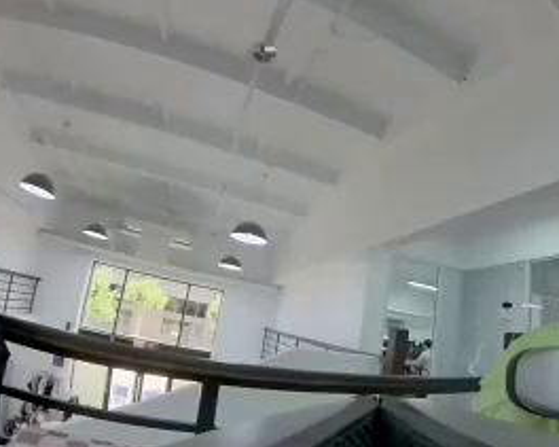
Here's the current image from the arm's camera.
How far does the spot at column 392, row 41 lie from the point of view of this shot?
229.3 centimetres or so.
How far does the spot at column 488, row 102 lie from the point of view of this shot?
212.7 centimetres or so.
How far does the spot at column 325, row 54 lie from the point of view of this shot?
295.6 centimetres or so.
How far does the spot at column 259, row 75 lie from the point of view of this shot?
347.0 centimetres or so.
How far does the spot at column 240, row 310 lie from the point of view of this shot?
675.7 centimetres or so.
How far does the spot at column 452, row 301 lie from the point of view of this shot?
408.5 centimetres or so.
